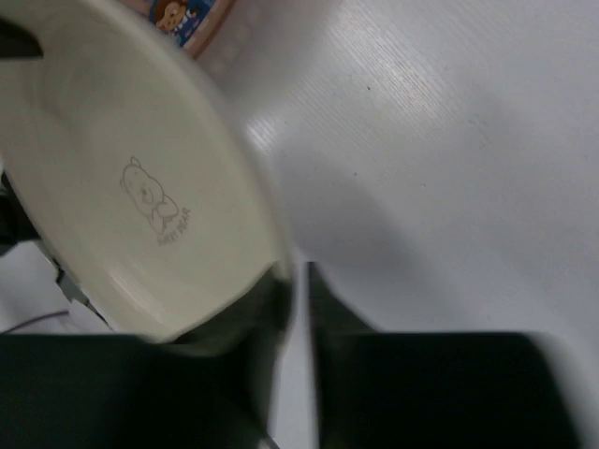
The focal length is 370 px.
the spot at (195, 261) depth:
196 millimeters
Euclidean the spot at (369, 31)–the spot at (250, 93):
129 millimeters
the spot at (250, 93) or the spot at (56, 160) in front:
the spot at (56, 160)
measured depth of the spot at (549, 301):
306 millimeters
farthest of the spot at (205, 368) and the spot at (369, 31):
the spot at (369, 31)
